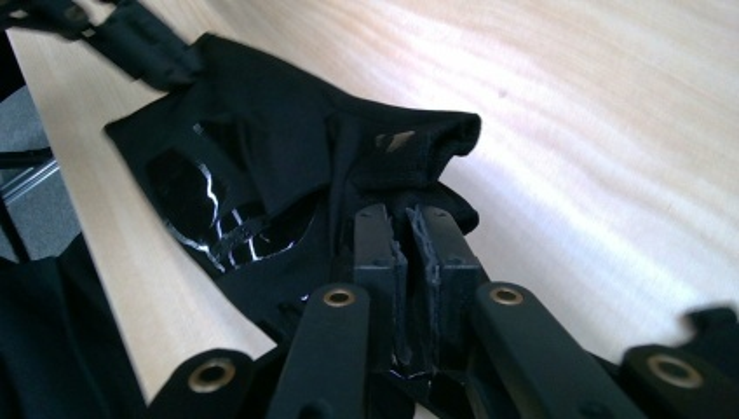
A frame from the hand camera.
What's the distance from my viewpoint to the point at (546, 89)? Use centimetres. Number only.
19.5

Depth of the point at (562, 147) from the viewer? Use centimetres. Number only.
18.1

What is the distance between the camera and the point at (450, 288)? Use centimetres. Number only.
7.4

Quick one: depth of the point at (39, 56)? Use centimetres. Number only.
30.9

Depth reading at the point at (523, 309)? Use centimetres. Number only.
6.4

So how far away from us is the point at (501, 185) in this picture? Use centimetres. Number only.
18.1

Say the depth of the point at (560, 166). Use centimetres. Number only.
17.8

